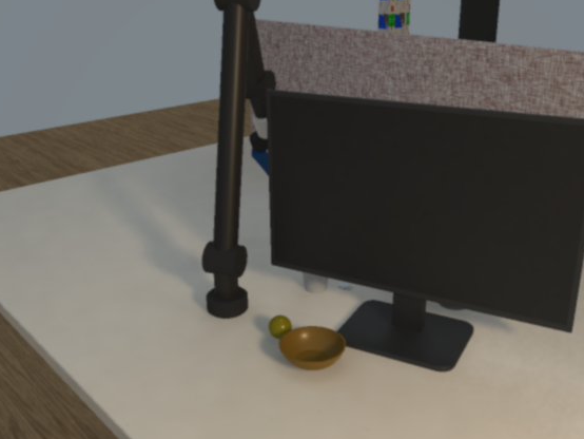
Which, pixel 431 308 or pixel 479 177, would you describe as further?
pixel 431 308

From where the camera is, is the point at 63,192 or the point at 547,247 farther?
the point at 63,192

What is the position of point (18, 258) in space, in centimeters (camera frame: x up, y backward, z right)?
(-8.9, -155.9, -63.3)

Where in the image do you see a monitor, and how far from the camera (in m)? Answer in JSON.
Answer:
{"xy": [431, 213], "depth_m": 1.109}

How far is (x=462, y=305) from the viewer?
44.83 inches

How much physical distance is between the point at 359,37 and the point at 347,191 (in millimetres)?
996

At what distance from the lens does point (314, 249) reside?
4.094ft

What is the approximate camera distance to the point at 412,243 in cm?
114.4

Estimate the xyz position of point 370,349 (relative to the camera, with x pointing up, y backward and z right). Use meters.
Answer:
(-0.226, -1.163, 0.136)

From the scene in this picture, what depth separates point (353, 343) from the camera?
1179 millimetres

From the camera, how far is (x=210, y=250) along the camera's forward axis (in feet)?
4.134

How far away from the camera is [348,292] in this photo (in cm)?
137.5

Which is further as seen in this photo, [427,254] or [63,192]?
[63,192]

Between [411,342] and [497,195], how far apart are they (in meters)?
0.307

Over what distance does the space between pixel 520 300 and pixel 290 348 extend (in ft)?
1.284

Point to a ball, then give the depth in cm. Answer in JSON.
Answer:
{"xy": [279, 326], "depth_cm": 119.2}

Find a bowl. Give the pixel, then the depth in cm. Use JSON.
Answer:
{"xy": [312, 347], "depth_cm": 117.6}

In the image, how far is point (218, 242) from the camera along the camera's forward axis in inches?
49.35

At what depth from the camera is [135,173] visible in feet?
7.024

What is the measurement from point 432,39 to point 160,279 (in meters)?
0.986
